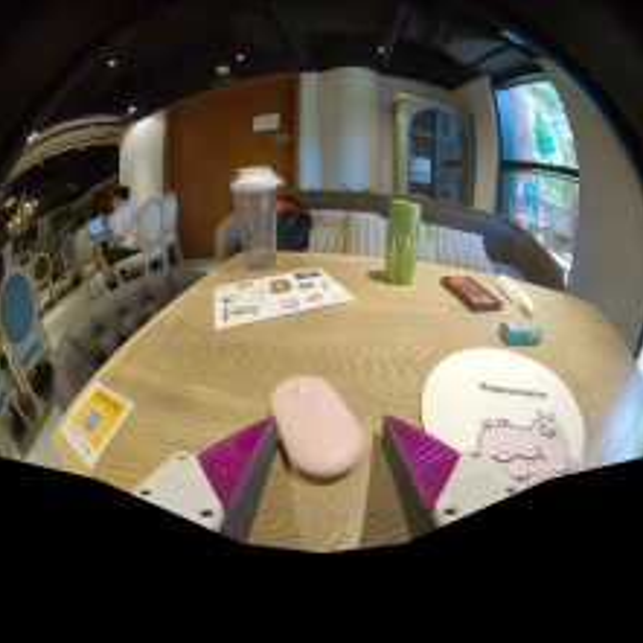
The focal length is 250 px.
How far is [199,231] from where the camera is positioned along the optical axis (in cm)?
300.4

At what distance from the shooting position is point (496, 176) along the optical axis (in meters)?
1.640

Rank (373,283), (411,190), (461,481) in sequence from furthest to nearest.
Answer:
(411,190)
(373,283)
(461,481)

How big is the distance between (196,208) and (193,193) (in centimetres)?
21.4

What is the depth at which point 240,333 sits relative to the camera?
324 millimetres

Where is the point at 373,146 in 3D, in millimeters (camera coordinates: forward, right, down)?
(2294, 576, -1939)

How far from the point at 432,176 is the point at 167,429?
277.5 cm

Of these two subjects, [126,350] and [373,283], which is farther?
[373,283]

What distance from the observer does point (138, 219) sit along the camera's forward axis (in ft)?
5.975

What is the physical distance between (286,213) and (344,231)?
0.380 metres

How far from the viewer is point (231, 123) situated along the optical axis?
2268 millimetres

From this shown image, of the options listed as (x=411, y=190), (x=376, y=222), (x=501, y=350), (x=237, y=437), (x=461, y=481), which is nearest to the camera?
(x=461, y=481)

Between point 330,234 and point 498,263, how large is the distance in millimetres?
997

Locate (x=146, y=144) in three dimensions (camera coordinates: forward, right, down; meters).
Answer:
(2.159, -2.447, -2.480)

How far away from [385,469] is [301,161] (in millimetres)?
2986

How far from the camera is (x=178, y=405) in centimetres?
21.4

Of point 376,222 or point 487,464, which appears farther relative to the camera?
point 376,222

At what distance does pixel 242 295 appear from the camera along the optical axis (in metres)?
0.419

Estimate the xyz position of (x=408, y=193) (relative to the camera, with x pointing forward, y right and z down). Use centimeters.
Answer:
(222.2, 87.4, -128.8)

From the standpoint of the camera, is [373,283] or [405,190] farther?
[405,190]

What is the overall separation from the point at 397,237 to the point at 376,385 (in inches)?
10.95

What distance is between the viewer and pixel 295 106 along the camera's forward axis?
6.897 ft

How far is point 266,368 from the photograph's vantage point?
267mm
